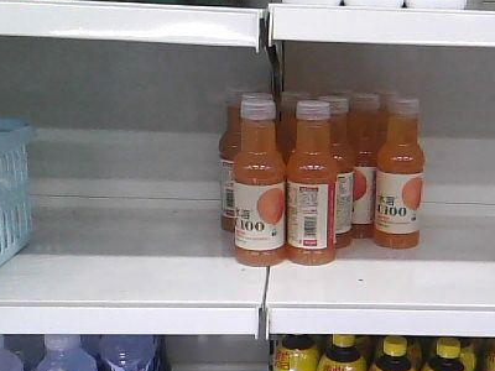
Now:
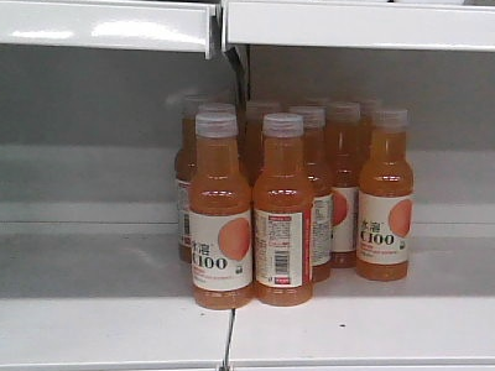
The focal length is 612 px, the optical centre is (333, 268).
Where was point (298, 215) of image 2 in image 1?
[325, 187]
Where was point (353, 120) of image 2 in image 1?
[372, 108]
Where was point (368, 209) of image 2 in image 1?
[384, 185]
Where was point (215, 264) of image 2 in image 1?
[255, 226]
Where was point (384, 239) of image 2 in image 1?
[398, 211]
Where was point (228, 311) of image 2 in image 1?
[264, 267]
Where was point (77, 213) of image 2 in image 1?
[133, 190]
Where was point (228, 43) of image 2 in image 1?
[273, 40]
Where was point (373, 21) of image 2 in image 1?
[389, 22]
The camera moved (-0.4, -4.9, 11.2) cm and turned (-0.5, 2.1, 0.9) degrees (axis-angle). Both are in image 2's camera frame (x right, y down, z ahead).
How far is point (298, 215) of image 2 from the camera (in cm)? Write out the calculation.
In image 1: (325, 187)
Lens distortion: small
With the camera's turn undone = (325, 187) rotated by (0.5, -2.1, -0.9) degrees = (301, 182)
Parallax in y = 182 - 215 = -33 px
Pixels from centre = 182 - 268 = -86 px
Depth = (focal length * move down - pixels from centre * move ahead) / parallax = (612 * (-4.9) - (-86) * 11.2) / (-33) = (-2998.8 - (-963.2)) / (-33) = -2035.6 / (-33) = 61.7 cm
